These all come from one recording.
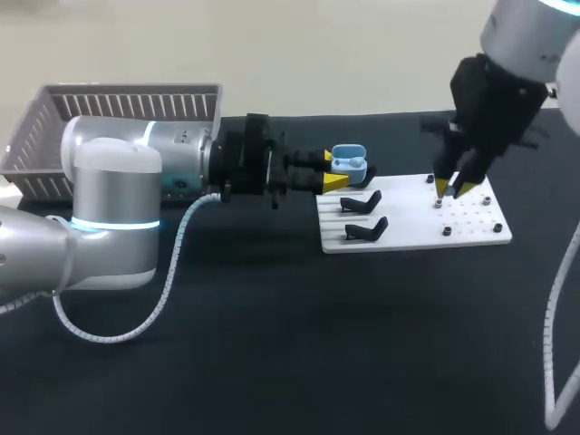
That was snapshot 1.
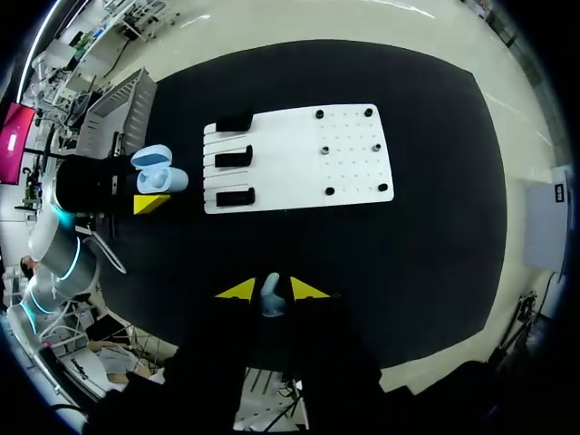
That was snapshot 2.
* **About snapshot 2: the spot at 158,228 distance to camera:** 322mm.
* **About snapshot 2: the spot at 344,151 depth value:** 260mm.
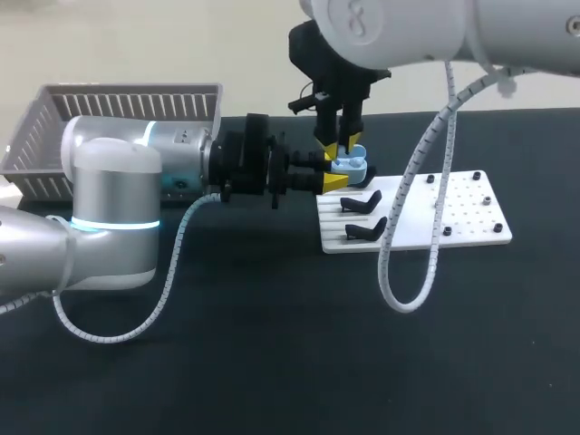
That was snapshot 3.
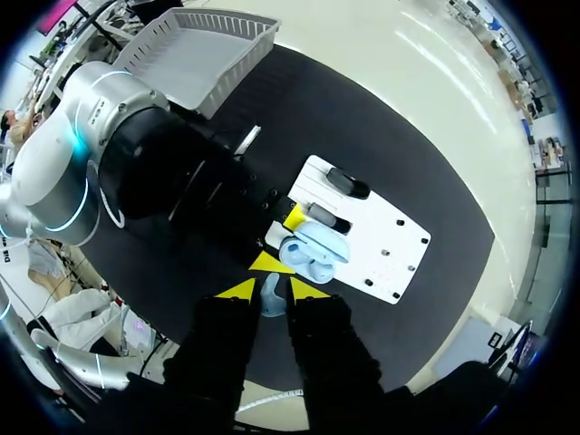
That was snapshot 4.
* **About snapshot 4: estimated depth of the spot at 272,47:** 282mm.
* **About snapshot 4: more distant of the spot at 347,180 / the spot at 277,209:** The spot at 347,180.
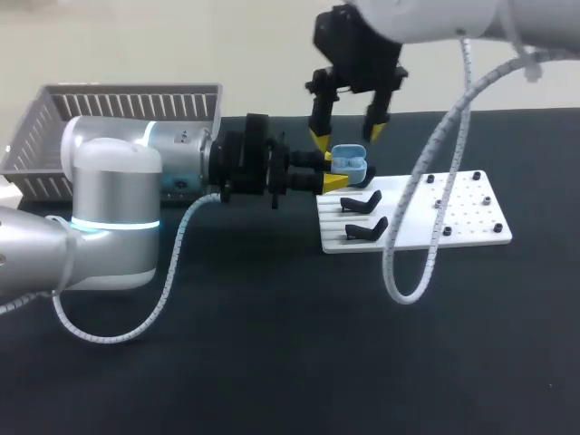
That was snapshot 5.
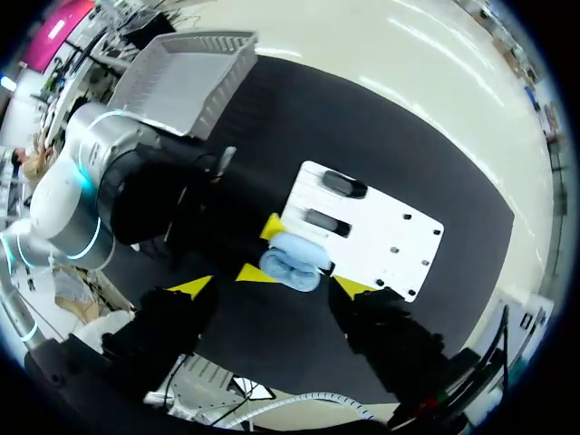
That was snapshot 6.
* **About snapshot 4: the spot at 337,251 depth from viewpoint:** 129mm.
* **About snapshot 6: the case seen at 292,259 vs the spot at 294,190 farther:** The spot at 294,190.
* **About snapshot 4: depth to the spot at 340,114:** 290mm.
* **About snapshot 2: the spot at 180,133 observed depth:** 315mm.
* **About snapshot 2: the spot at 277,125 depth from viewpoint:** 277mm.
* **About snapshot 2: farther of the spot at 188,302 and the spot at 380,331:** The spot at 188,302.
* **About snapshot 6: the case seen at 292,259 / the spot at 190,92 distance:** 401mm.
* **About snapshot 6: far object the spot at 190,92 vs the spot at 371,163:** The spot at 190,92.
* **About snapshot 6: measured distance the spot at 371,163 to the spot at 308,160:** 107mm.
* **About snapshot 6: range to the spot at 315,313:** 290mm.
